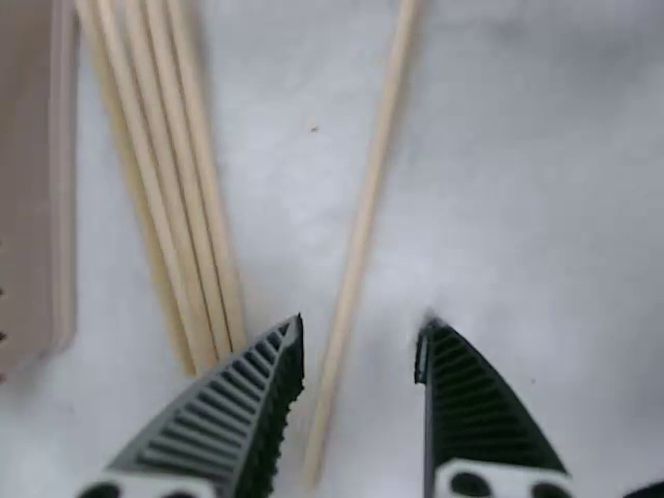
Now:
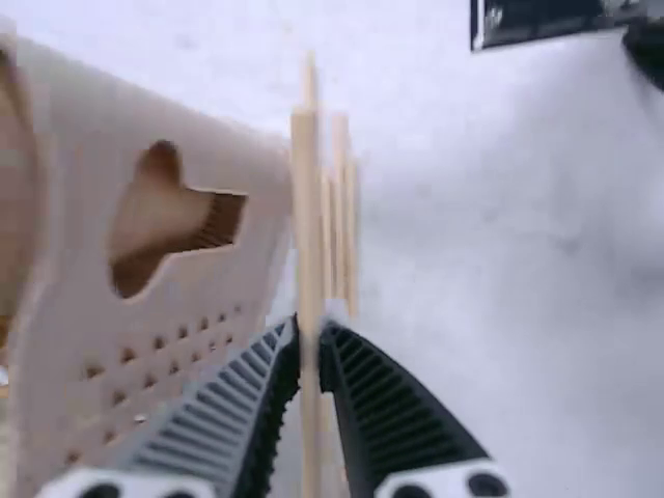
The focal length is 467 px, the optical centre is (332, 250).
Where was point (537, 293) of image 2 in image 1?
[452, 115]
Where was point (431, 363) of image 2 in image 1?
[322, 250]
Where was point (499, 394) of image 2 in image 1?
[419, 272]
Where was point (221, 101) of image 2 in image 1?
out of view
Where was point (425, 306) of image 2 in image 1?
[298, 171]
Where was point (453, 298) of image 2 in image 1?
[335, 150]
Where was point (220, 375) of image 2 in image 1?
on the gripper
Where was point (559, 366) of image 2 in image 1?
[494, 217]
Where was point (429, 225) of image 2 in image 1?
[276, 40]
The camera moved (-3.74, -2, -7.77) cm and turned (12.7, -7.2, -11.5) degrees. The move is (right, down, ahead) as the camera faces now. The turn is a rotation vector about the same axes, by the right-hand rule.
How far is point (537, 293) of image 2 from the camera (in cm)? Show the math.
In image 1: (452, 115)
Lens distortion: small
With the camera's turn undone = (452, 115) rotated by (-12.7, 7.2, 11.5) degrees = (527, 251)
Disparity in y = 251 - 293 = -42 px
Pixels from centre = 251 - 250 = 1 px
Depth = (focal length * move down - pixels from centre * move ahead) / disparity = (467 * (-2) - 1 * (-7.77)) / (-42) = (-934 - (-7.77)) / (-42) = -926.23 / (-42) = 22.1 cm
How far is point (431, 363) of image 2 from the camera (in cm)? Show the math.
In image 1: (322, 250)
Lens distortion: small
With the camera's turn undone = (322, 250) rotated by (-12.7, 7.2, 11.5) degrees = (371, 359)
Disparity in x = 371 - 431 = -60 px
Pixels from centre = 371 - 332 = 39 px
Depth = (focal length * move right - pixels from centre * move ahead) / disparity = (467 * (-3.74) - 39 * (-7.77)) / (-60) = (-1746.58 - (-303.03)) / (-60) = -1443.55 / (-60) = 24.1 cm
